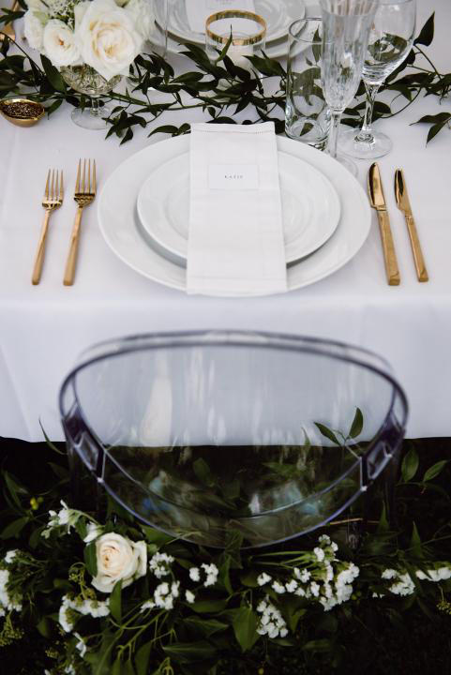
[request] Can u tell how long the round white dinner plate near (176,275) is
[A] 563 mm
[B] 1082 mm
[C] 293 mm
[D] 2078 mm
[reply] [C] 293 mm
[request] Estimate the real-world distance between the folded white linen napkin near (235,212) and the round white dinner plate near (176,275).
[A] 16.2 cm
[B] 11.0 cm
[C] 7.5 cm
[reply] [B] 11.0 cm
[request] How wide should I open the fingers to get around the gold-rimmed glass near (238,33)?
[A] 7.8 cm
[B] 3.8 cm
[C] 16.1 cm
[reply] [A] 7.8 cm
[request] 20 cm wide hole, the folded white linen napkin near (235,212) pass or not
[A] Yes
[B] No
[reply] [A] Yes
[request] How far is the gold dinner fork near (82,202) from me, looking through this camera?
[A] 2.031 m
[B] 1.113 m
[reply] [B] 1.113 m
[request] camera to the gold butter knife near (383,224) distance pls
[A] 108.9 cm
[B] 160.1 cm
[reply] [A] 108.9 cm
